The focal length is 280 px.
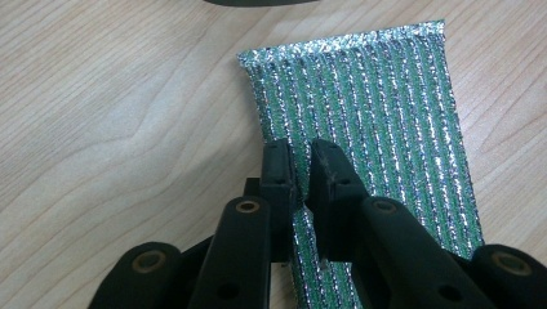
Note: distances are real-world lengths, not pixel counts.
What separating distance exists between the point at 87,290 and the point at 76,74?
0.324ft

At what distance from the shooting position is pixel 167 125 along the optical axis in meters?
0.130

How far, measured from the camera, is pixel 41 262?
12.4cm

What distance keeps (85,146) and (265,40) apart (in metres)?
0.097

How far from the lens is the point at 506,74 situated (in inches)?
5.51

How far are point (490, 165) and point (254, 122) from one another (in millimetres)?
118

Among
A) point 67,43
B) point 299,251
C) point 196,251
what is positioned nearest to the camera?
point 196,251

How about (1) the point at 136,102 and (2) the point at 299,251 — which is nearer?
(2) the point at 299,251

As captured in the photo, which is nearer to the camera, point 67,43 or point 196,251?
point 196,251

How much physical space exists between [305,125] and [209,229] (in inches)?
2.55

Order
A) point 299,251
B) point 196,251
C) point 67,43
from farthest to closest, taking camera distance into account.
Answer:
point 67,43 > point 299,251 > point 196,251

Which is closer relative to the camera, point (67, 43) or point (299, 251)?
point (299, 251)

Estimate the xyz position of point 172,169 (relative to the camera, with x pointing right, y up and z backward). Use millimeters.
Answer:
(-47, -7, -129)

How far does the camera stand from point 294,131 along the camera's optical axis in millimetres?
114

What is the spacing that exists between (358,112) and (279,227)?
0.063 m

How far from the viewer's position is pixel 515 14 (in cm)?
14.1

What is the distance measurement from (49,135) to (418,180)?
16.4cm

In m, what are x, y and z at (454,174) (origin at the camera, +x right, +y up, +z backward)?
(0.076, -0.008, -0.117)

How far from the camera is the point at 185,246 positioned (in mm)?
128

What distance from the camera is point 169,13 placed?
0.132 meters

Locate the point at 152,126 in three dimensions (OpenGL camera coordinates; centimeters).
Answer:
(-5.6, 1.3, -12.9)

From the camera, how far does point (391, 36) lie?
4.64 inches

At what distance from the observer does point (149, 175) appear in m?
0.128
